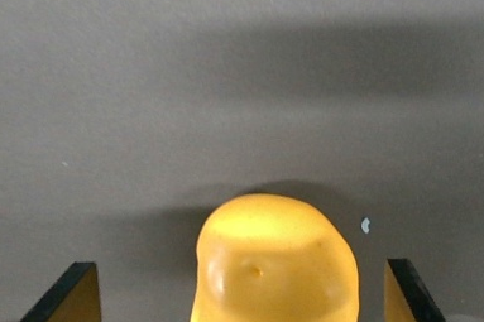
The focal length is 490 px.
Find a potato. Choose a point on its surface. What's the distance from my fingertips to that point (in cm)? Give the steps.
Where the fingertips would meet: at (243, 292), depth ≈ 16.4 cm
Potato: at (273, 298), depth ≈ 16.1 cm
Ahead = object depth - fingertip depth = 16.1 - 16.4 = -0.3 cm
Right of the fingertips ≈ 1.0 cm
Down from the fingertips ≈ 0.1 cm
Distance = sqrt(ahead^2 + right^2 + down^2) = sqrt((-0.3)^2 + 1.0^2 + 0.1^2) = 1.0 cm
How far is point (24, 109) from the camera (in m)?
0.19
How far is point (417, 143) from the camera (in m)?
0.19
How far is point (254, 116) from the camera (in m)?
0.19
